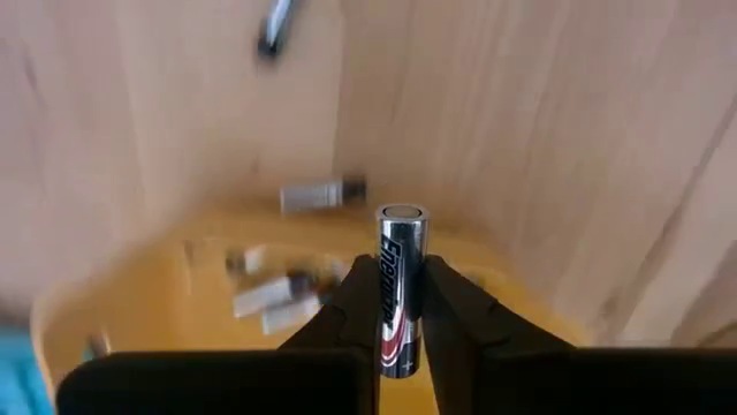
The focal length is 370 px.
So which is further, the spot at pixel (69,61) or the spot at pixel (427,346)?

the spot at pixel (69,61)

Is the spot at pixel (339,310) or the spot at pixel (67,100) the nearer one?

the spot at pixel (339,310)

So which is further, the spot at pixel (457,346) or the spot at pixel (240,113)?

the spot at pixel (240,113)

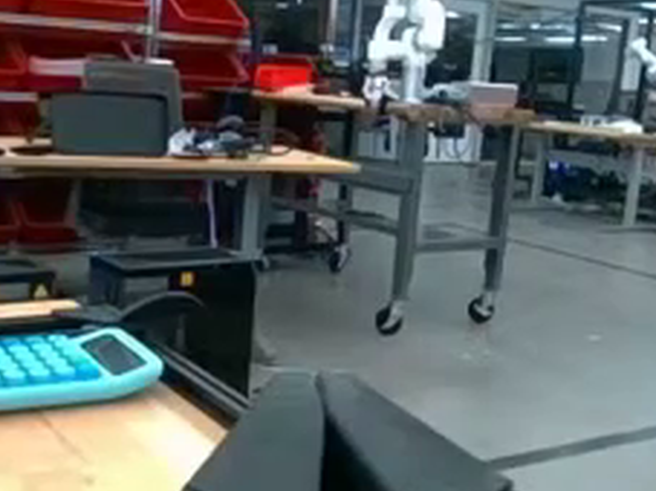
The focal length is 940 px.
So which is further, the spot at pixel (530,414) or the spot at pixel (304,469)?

the spot at pixel (530,414)

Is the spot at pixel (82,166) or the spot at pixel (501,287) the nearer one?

the spot at pixel (82,166)

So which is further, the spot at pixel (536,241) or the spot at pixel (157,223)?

the spot at pixel (536,241)

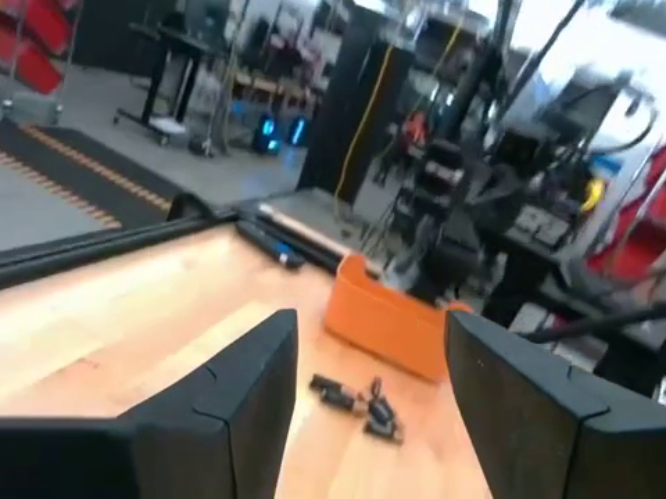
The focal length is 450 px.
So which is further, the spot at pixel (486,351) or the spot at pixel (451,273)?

the spot at pixel (451,273)

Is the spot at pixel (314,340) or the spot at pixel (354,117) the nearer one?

the spot at pixel (314,340)

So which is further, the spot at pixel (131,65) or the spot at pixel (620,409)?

the spot at pixel (131,65)

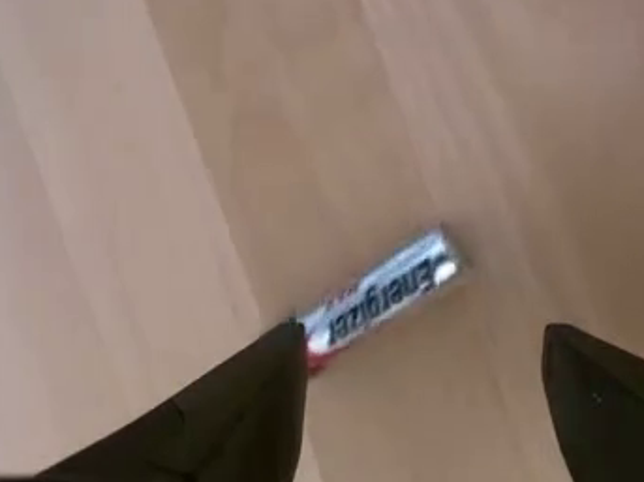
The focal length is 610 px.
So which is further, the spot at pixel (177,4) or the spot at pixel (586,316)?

the spot at pixel (177,4)

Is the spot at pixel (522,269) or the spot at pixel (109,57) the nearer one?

the spot at pixel (522,269)

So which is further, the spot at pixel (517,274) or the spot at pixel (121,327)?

the spot at pixel (121,327)

